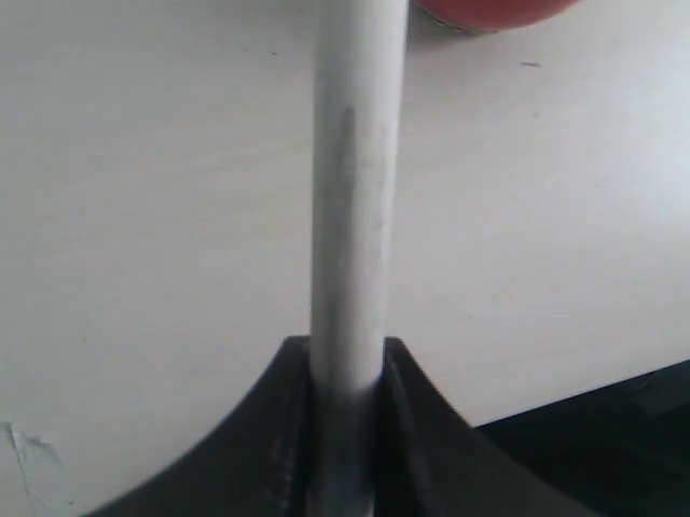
### Okay, point (321,147) versus point (645,49): which one's closer to the camera?
(A) point (321,147)
(B) point (645,49)
(A) point (321,147)

### What's the range from the camera to point (436,227)?
(A) 22.5 inches
(B) 13.1 inches
(B) 13.1 inches

### How far is point (665,128) from where the picture was taken?
(A) 1.7 inches
(B) 3.5 inches
(C) 14.3 inches
(D) 7.0 inches
(C) 14.3 inches

